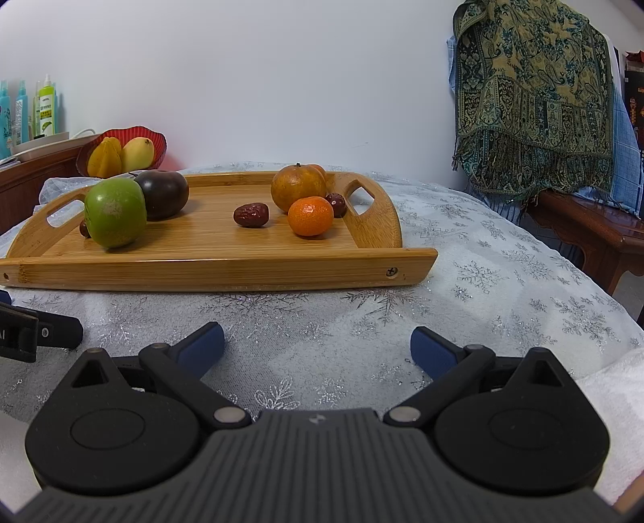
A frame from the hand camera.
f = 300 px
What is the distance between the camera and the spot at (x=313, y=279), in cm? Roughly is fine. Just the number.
18
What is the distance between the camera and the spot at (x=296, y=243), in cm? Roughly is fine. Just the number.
23
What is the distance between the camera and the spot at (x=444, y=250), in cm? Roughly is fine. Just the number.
25
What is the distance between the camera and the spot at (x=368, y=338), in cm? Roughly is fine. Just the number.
16
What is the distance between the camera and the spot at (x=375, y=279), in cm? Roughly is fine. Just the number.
19
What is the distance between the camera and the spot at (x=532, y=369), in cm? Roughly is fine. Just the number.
7
